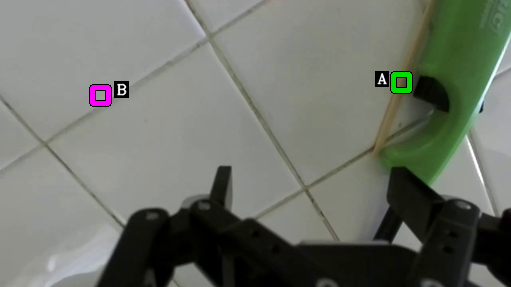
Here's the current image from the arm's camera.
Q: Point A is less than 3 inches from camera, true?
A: No.
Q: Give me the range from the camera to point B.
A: It's roughly 6.4 inches from the lens.
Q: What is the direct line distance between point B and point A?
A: Straight line: 6.9 inches.
